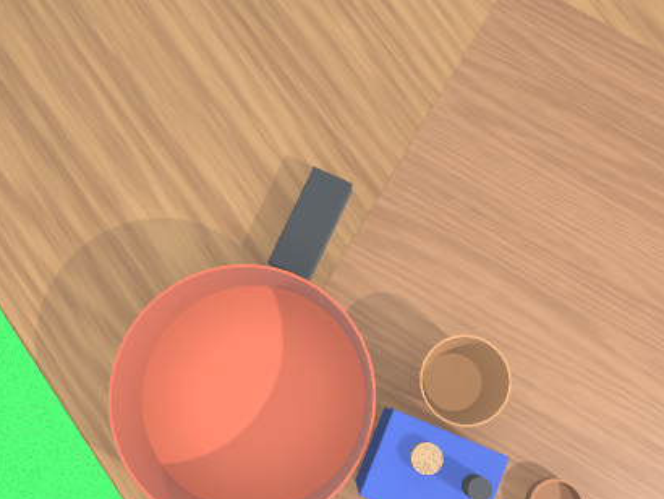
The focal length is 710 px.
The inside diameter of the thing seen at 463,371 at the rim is 2.0 in.
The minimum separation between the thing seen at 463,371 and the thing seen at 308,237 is 3.5 in.
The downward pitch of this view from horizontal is 78°.
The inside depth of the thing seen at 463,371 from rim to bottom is 1.7 in.
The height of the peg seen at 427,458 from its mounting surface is 0.3 in.
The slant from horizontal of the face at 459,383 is 0°.
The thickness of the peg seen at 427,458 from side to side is 0.7 in.
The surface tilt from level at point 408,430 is 0°.
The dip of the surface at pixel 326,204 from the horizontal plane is 0°.
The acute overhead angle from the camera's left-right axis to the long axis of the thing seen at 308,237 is 65°.
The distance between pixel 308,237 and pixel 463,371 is 5.1 in.
